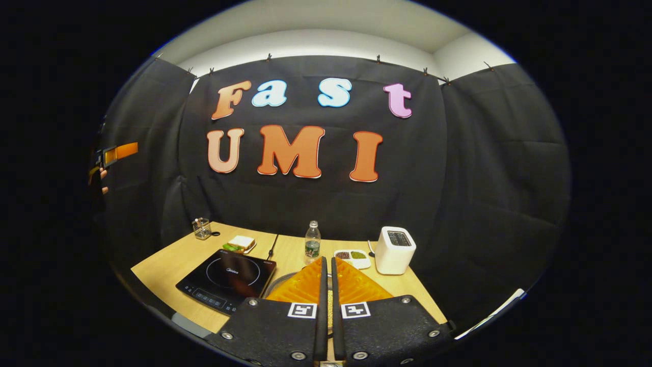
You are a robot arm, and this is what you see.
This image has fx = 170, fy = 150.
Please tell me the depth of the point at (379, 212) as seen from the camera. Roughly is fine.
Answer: 89 centimetres
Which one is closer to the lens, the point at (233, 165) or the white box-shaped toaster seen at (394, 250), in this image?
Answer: The white box-shaped toaster seen at (394, 250)
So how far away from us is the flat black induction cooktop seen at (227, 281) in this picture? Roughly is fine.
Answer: 33 centimetres
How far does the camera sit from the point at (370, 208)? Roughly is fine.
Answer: 89 centimetres
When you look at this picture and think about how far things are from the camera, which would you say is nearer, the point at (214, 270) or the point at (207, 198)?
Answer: The point at (214, 270)
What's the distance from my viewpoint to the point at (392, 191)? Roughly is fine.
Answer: 87 centimetres
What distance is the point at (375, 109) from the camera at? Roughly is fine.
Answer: 80 centimetres
